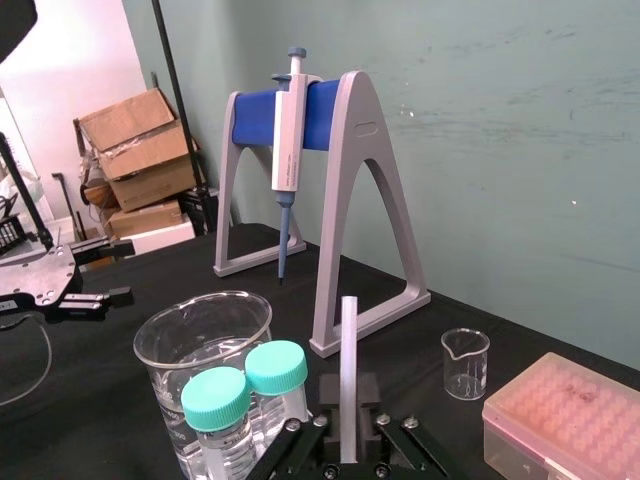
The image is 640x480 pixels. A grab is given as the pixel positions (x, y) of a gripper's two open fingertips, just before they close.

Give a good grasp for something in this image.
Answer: [[429, 365], [501, 372]]

